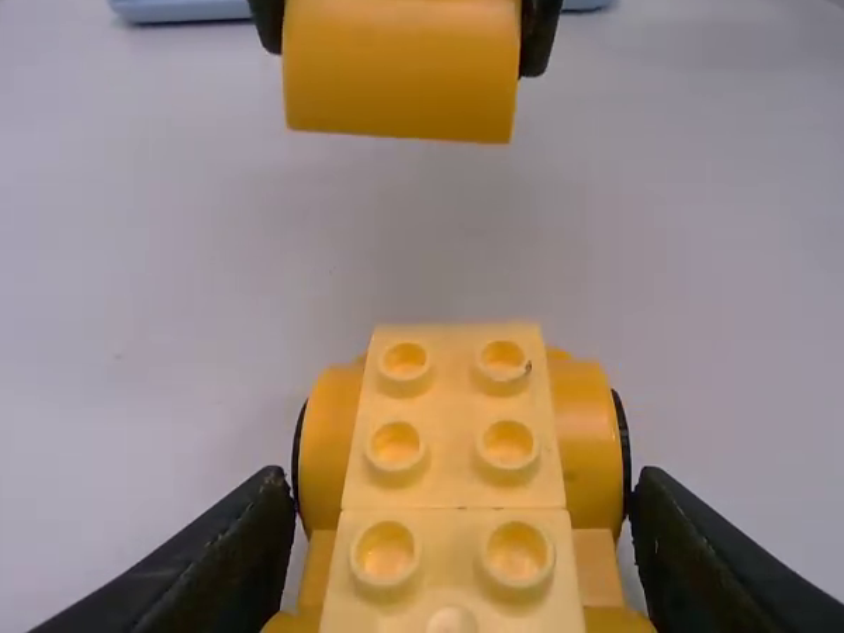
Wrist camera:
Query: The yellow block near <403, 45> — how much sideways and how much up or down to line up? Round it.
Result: left 1 centimeter, up 7 centimeters
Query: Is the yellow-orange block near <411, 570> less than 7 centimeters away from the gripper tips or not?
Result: yep
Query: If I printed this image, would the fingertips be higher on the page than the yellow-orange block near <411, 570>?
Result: yep
